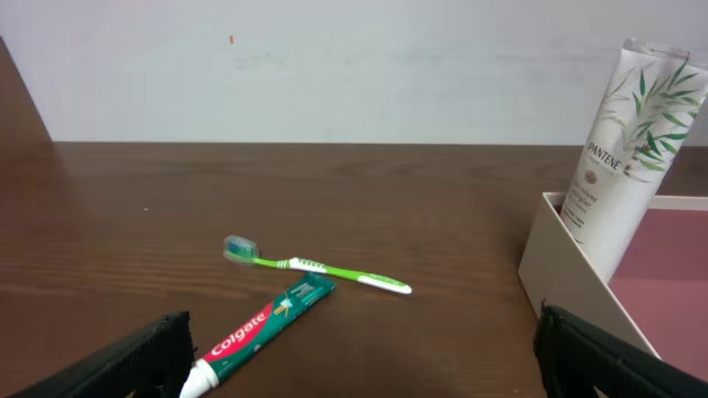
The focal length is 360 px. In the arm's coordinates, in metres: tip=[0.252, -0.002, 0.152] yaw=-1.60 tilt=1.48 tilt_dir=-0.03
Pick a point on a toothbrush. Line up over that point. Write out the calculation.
Toothbrush: at (239, 248)
Where the gripper would land: below the picture
Gap right in the picture ≈ -0.112 m
Gap up in the picture ≈ 0.215 m
Picture right, in the arm's axes = (cos(yaw), sin(yaw)) = (cos(-1.60), sin(-1.60)) = (-0.029, -1.000)
Picture up, in the arm's axes = (-sin(yaw), cos(yaw)) = (1.000, -0.029)
Move = gap right · picture right + gap up · picture up = -0.112 · (-0.029, -1.000) + 0.215 · (1.000, -0.029) = (0.218, 0.106) m
Target = tip + move = (0.252, -0.002) + (0.218, 0.106) = (0.470, 0.104) m
Length of the move = √(0.218² + 0.106²) = 0.242 m
Lined up before the move (within 0.02 m)? 0.242 ≥ 0.02, so no
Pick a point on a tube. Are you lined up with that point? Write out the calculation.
Tube: at (655, 93)
Where the gripper would land: below the picture
Gap right in the picture ≈ 0.175 m
Gap up in the picture ≈ 0.146 m
Picture right, in the arm's axes = (cos(yaw), sin(yaw)) = (cos(-1.60), sin(-1.60)) = (-0.029, -1.000)
Picture up, in the arm's axes = (-sin(yaw), cos(yaw)) = (1.000, -0.029)
Move = gap right · picture right + gap up · picture up = 0.175 · (-0.029, -1.000) + 0.146 · (1.000, -0.029) = (0.141, -0.179) m
Target = tip + move = (0.252, -0.002) + (0.141, -0.179) = (0.393, -0.181) m
Length of the move = √(0.141² + (-0.179)²) = 0.228 m
Lined up (within 0.02 m)? 0.228 ≥ 0.02, so no
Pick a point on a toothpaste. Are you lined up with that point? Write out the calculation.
Toothpaste: at (229, 354)
Where the gripper would land: below the picture
Gap right in the picture ≈ -0.087 m
Gap up in the picture ≈ 0.097 m
Picture right, in the arm's axes = (cos(yaw), sin(yaw)) = (cos(-1.60), sin(-1.60)) = (-0.029, -1.000)
Picture up, in the arm's axes = (-sin(yaw), cos(yaw)) = (1.000, -0.029)
Move = gap right · picture right + gap up · picture up = -0.087 · (-0.029, -1.000) + 0.097 · (1.000, -0.029) = (0.100, 0.084) m
Target = tip + move = (0.252, -0.002) + (0.100, 0.084) = (0.352, 0.082) m
Length of the move = √(0.100² + 0.084²) = 0.131 m
Lined up (within 0.02 m)? 0.131 ≥ 0.02, so no
